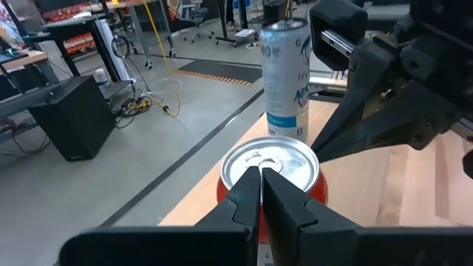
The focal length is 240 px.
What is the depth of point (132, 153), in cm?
207.3
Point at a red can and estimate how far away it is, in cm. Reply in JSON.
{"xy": [278, 152], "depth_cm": 13.1}
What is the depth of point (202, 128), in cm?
224.4
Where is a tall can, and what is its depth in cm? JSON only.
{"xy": [284, 36], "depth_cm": 25.0}
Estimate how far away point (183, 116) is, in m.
2.47
